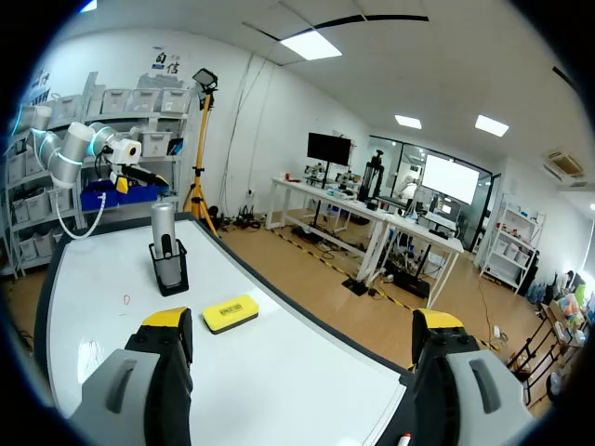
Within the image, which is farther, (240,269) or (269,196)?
(269,196)

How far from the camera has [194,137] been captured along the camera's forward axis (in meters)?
1.968

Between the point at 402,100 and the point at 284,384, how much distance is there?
4.151 m

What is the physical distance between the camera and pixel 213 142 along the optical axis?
2211 mm

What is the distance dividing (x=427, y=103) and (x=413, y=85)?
61.0 centimetres

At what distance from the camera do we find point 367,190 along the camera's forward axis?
143.66 inches

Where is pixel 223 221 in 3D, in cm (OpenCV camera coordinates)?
(-110.6, -8.0, 260.7)

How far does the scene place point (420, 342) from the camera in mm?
66

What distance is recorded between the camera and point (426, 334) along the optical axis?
63mm

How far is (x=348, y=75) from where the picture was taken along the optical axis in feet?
8.185

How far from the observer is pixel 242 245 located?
2.217 meters

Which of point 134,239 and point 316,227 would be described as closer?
point 134,239

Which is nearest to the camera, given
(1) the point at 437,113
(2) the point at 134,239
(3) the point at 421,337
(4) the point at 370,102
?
(3) the point at 421,337

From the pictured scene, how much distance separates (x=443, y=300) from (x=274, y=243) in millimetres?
2221

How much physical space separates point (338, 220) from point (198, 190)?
8.798 ft

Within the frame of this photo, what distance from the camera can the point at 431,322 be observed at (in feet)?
0.223

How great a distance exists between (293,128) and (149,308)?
137.73 inches

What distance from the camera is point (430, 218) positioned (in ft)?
5.111

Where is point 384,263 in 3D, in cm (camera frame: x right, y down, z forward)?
(98.2, 43.2, 217.4)

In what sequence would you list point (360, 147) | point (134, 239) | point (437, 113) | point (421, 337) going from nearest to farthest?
1. point (421, 337)
2. point (134, 239)
3. point (437, 113)
4. point (360, 147)

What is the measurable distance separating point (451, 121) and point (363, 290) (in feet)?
12.131

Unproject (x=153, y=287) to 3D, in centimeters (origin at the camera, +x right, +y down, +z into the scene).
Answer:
(-34.4, 14.0, 34.3)

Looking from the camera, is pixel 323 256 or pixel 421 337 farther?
pixel 323 256
